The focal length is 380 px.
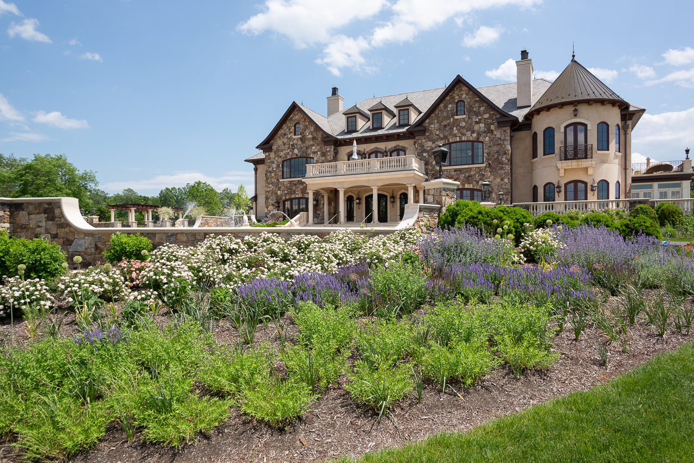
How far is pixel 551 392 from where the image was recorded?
3.58 metres

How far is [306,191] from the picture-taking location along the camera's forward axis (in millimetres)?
26797

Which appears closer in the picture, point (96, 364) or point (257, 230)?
point (96, 364)

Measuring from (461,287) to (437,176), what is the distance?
17.7 metres

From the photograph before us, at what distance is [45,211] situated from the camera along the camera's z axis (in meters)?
10.8

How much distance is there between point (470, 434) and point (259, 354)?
2.06 m

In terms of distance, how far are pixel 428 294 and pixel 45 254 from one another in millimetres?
7422

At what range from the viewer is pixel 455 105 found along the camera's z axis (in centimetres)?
2253

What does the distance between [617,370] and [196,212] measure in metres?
54.9

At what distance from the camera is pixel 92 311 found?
5.75 meters

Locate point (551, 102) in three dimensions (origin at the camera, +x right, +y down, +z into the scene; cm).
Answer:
(1077, -681, 1988)

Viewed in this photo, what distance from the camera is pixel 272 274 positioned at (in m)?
7.30

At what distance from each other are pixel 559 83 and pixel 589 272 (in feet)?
59.4

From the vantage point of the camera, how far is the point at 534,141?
2139cm

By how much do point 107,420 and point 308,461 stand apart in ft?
5.60

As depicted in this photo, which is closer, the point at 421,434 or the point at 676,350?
the point at 421,434

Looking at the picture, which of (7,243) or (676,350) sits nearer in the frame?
(676,350)

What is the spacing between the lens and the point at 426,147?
23453 millimetres

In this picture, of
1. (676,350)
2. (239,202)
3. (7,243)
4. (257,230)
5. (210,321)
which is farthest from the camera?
(239,202)

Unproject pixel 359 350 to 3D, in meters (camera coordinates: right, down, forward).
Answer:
(0.14, 1.30, 4.10)

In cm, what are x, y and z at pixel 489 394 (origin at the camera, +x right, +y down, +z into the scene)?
(135, 154, 356)

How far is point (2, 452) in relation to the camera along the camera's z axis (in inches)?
119

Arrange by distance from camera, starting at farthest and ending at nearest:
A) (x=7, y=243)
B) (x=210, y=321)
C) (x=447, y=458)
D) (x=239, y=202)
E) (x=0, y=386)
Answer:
1. (x=239, y=202)
2. (x=7, y=243)
3. (x=210, y=321)
4. (x=0, y=386)
5. (x=447, y=458)
